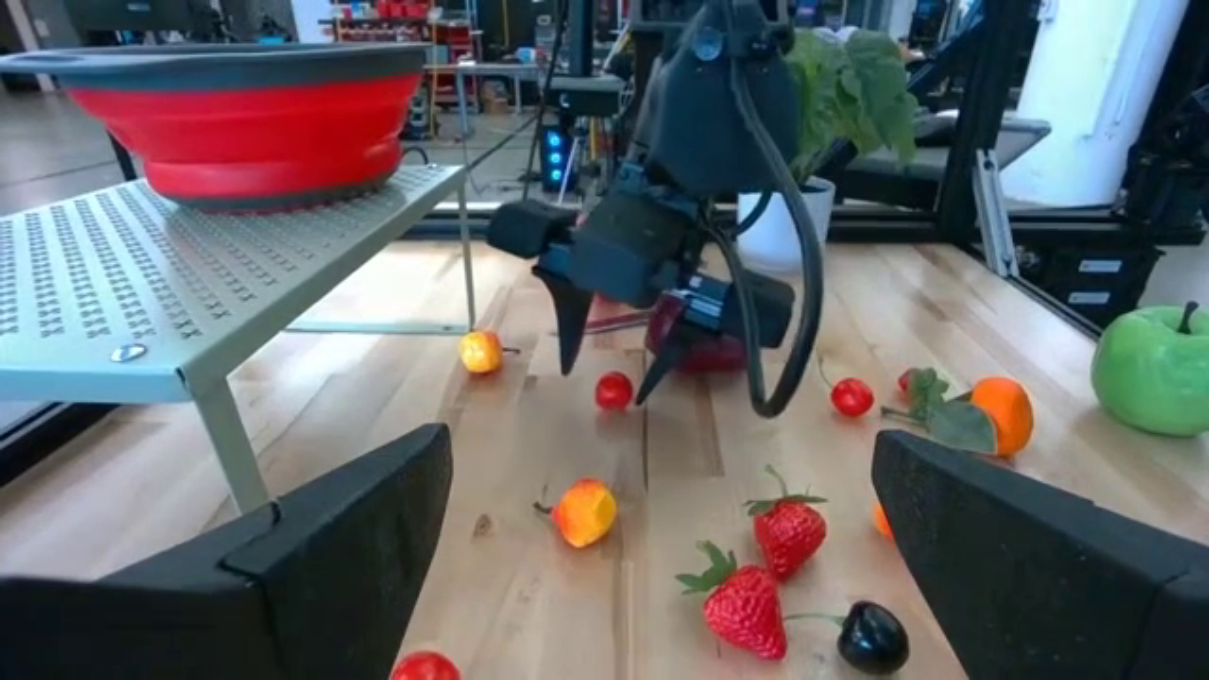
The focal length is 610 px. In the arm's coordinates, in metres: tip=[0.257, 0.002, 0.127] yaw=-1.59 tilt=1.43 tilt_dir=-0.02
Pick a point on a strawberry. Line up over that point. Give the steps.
Strawberry: pixel (745, 622)
Where the gripper would land: below the picture
Error right in the picture ≈ 0.042 m
Error up in the picture ≈ 0.070 m
Picture right, in the arm's axes = (cos(yaw), sin(yaw)) = (cos(-1.59), sin(-1.59)) = (-0.019, -1.000)
Picture up, in the arm's axes = (-sin(yaw), cos(yaw)) = (1.000, -0.019)
Move = error right × picture right + error up × picture up = 0.042 × (-0.019, -1.000) + 0.070 × (1.000, -0.019) = (0.069, -0.043) m
Goal = tip + move = (0.257, 0.002) + (0.069, -0.043) = (0.326, -0.041) m
Distance to move = √(0.069² + (-0.043)²) = 0.081 m
Lined up to begin with (within 0.02 m)? 0.081 ≥ 0.02, so no
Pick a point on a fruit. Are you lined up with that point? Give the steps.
Fruit: pixel (1153, 352)
Where the gripper would land: below the picture
Error right in the picture ≈ 0.322 m
Error up in the picture ≈ 0.236 m
Picture right, in the arm's axes = (cos(yaw), sin(yaw)) = (cos(-1.59), sin(-1.59)) = (-0.019, -1.000)
Picture up, in the arm's axes = (-sin(yaw), cos(yaw)) = (1.000, -0.019)
Move = error right × picture right + error up × picture up = 0.322 × (-0.019, -1.000) + 0.236 × (1.000, -0.019) = (0.230, -0.326) m
Goal = tip + move = (0.257, 0.002) + (0.230, -0.326) = (0.487, -0.324) m
Distance to move = √(0.230² + (-0.326)²) = 0.399 m
Lined up (within 0.02 m)? 0.399 ≥ 0.02, so no
